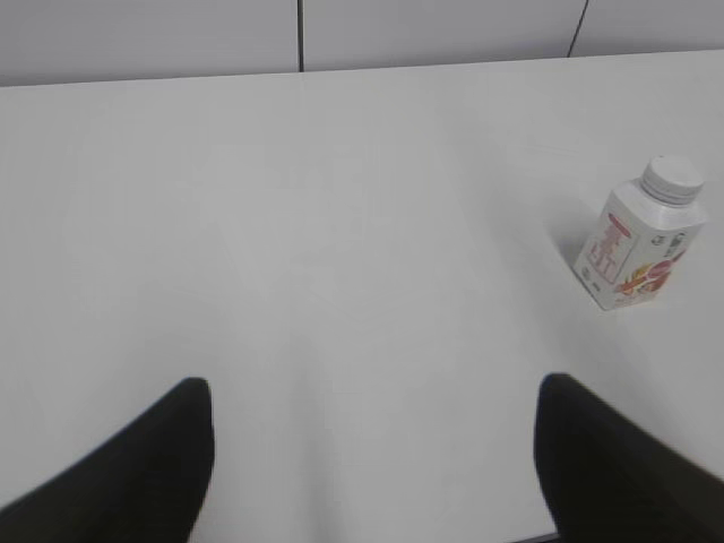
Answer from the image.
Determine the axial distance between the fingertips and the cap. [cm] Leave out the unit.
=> 27.6
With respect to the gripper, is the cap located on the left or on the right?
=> right
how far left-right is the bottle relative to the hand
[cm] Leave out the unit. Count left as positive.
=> -19.8
